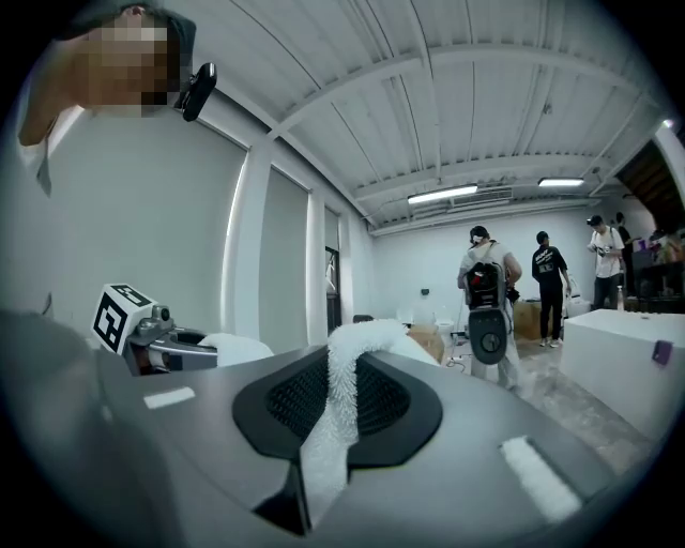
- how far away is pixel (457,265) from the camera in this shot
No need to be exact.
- about 3.0m
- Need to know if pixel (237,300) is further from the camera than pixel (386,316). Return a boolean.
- false
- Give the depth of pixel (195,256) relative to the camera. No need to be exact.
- about 0.9m
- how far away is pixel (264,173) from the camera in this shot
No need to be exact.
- about 1.3m
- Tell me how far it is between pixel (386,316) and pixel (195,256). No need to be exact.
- about 3.6m
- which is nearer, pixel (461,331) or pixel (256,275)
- pixel (256,275)
